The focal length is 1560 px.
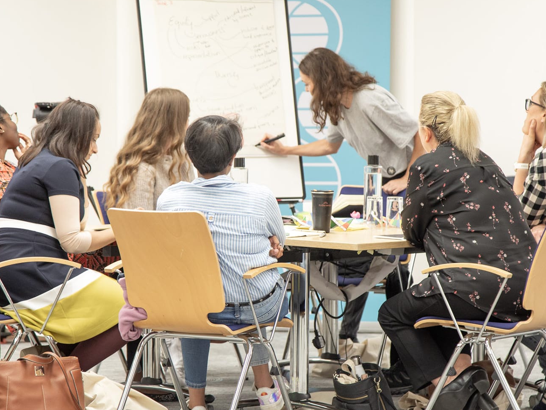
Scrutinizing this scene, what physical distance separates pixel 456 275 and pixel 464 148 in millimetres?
553

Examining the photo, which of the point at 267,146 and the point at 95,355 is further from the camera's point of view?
the point at 267,146

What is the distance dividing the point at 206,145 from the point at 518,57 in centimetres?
597

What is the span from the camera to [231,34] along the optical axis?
31.7 ft

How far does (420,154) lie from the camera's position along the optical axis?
892cm

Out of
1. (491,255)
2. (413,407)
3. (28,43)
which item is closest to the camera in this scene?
(491,255)

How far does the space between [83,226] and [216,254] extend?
134 centimetres

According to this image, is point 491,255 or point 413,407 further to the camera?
point 413,407

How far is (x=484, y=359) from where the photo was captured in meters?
7.00

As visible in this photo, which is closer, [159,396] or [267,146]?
[159,396]

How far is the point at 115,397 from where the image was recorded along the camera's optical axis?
606 cm

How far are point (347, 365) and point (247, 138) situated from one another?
11.7 feet

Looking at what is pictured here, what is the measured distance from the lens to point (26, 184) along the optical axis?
19.8 ft

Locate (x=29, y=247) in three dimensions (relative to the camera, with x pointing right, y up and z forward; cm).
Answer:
(-94, -17, 604)

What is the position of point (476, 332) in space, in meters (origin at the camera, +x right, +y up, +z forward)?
(0.73, -0.46, 5.56)

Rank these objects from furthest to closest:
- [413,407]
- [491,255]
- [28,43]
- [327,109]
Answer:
[28,43], [327,109], [413,407], [491,255]

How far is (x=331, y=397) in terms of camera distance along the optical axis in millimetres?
6467

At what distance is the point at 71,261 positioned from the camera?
615 cm

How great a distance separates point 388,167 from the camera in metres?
8.96

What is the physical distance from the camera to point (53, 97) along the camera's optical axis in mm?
10847

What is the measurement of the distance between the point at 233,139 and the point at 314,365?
117 inches

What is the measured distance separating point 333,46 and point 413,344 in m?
5.38

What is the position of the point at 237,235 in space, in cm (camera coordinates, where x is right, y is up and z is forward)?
(-13, -11, 548)
